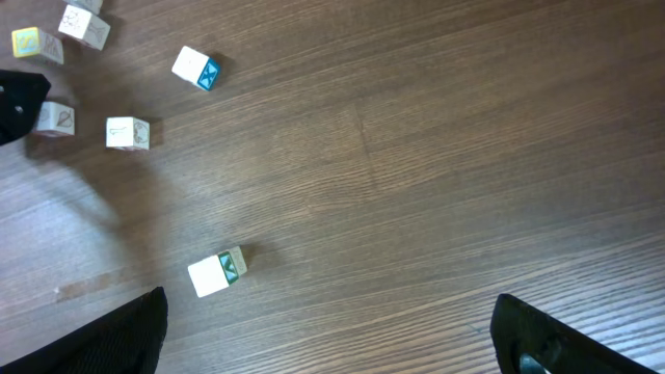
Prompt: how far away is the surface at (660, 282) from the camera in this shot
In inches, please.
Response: 12.9 in

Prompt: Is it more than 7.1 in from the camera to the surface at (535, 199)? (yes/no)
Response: Yes

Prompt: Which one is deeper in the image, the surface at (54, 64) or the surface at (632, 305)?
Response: The surface at (54, 64)

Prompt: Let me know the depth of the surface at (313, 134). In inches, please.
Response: 14.2 in

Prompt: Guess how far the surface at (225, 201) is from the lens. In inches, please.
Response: 14.3 in

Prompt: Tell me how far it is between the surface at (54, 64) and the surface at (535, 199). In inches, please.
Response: 21.8 in

